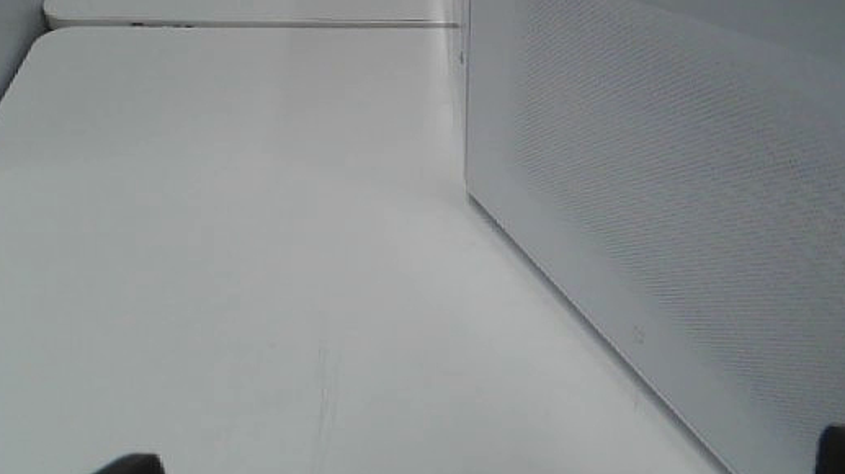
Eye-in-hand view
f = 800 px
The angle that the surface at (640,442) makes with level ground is 0°.
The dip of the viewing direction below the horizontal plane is 43°.
